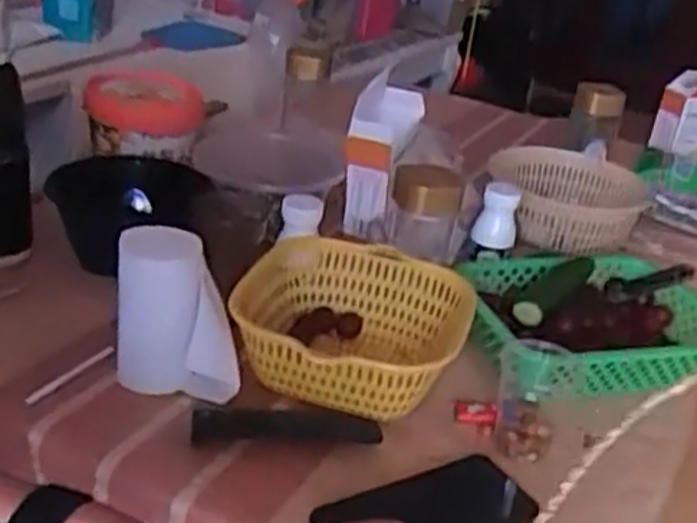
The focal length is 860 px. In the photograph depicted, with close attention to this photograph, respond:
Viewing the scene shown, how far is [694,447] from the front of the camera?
58.12 inches

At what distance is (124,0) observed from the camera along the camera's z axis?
5.188 ft

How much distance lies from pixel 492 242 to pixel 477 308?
0.171 meters

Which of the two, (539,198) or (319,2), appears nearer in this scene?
(539,198)

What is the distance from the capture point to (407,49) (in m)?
2.010

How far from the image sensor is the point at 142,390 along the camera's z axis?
2.288ft

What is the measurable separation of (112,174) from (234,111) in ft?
1.258

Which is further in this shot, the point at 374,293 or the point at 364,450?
the point at 374,293

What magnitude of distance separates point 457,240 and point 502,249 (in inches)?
3.42

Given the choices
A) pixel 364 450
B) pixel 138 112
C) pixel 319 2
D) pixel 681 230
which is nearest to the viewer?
pixel 364 450

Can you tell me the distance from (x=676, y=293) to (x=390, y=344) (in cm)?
30.3

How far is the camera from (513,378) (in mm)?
742

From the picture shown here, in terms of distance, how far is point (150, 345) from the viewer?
67.9cm

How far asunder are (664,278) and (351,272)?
0.326 m

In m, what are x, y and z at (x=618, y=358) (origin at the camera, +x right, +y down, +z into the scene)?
(0.235, 0.084, 0.743)

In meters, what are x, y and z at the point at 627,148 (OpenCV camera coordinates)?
(0.464, -0.188, 1.421)

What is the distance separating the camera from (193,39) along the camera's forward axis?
131.5cm

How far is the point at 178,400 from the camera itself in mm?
711

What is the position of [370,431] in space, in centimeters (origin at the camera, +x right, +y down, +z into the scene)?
(1.7, 13.7, 69.5)

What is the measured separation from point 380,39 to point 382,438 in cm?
141.3

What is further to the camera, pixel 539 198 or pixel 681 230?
pixel 681 230

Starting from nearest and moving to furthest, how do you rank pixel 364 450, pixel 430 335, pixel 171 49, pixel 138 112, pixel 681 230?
1. pixel 364 450
2. pixel 430 335
3. pixel 138 112
4. pixel 681 230
5. pixel 171 49

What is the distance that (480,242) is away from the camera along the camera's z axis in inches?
37.75
